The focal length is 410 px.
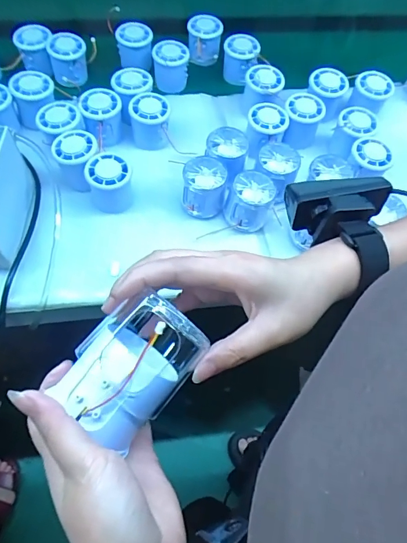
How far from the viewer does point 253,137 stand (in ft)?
1.827

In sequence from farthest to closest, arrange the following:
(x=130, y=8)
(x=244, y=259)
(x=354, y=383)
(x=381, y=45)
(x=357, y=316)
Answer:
(x=130, y=8) → (x=381, y=45) → (x=244, y=259) → (x=357, y=316) → (x=354, y=383)

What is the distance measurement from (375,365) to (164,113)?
47.3 cm

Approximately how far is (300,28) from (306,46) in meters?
0.050

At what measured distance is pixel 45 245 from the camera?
0.513m

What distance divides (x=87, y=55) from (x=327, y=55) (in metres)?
0.480

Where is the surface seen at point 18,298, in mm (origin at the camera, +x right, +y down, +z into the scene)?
(-217, 32, 479)

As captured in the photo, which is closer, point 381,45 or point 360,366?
point 360,366

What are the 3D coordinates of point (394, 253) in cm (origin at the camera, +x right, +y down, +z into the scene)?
(13.6, -1.3, 29.0)

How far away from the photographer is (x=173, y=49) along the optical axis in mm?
621

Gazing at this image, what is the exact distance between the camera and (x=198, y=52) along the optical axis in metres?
0.665

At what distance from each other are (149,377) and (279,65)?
32.11 inches

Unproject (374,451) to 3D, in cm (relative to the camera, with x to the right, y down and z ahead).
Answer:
(5.7, 6.0, 13.6)

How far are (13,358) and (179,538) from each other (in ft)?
3.034

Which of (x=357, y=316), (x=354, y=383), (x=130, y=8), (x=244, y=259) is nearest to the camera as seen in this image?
(x=354, y=383)

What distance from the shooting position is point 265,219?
528mm

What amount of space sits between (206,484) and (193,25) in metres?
0.986

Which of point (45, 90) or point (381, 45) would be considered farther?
point (381, 45)

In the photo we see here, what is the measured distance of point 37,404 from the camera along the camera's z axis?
0.641 ft

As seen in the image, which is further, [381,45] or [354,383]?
[381,45]

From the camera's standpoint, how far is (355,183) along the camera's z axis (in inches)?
11.49

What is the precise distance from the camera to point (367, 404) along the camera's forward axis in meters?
0.152

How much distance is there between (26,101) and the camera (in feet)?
1.785
